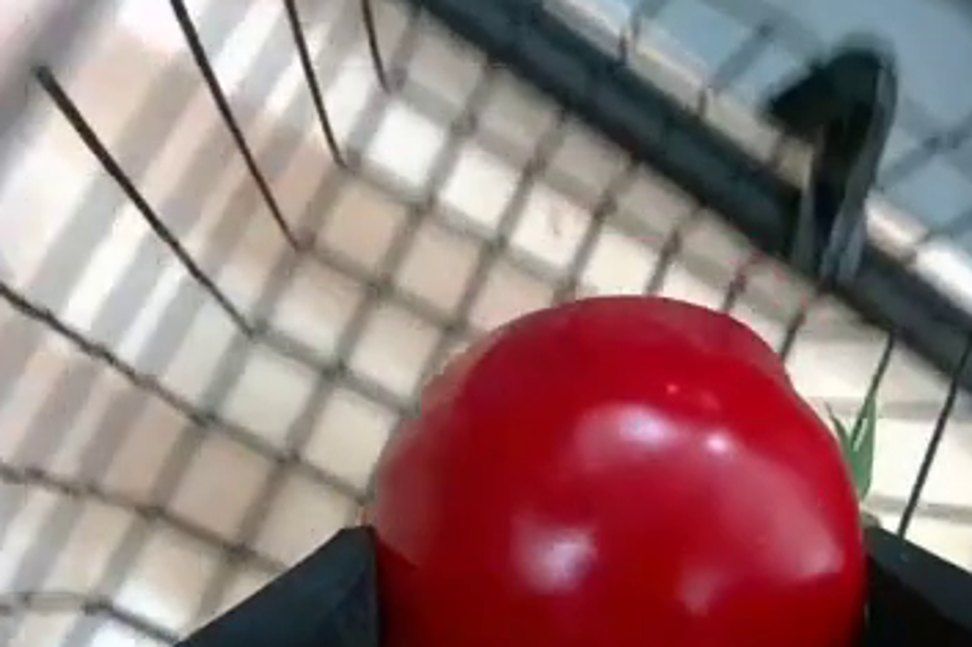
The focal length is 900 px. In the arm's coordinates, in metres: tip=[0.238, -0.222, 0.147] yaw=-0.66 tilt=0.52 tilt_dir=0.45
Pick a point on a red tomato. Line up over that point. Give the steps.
Red tomato: pixel (618, 568)
Where the gripper would land: (634, 577)
Error right in the image ≈ -0.009 m
Error up in the image ≈ 0.002 m
Image right, in the arm's axes = (cos(yaw), sin(yaw)) = (cos(-0.66), sin(-0.66)) = (0.790, -0.613)
Image up, in the arm's axes = (-sin(yaw), cos(yaw)) = (0.613, 0.790)
Move = error right × image right + error up × image up = -0.009 × (0.790, -0.613) + 0.002 × (0.613, 0.790) = (-0.006, 0.007) m
Goal = tip + move = (0.238, -0.222) + (-0.006, 0.007) = (0.232, -0.215) m
Length of the move = √((-0.006)² + 0.007²) = 0.009 m
Lined up to begin with (within 0.02 m)? 0.009 < 0.02, so yes
